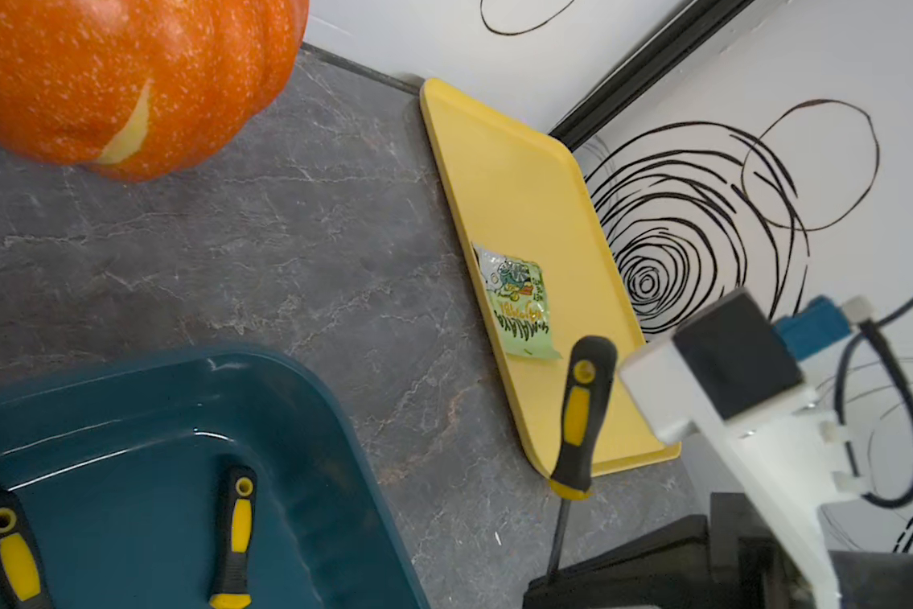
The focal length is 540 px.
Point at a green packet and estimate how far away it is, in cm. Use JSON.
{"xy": [514, 278], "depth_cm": 49.2}
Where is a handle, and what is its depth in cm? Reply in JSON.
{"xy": [594, 355], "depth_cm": 19.3}
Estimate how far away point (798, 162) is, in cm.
56.5
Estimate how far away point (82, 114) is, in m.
0.207
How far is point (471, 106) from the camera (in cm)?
55.6
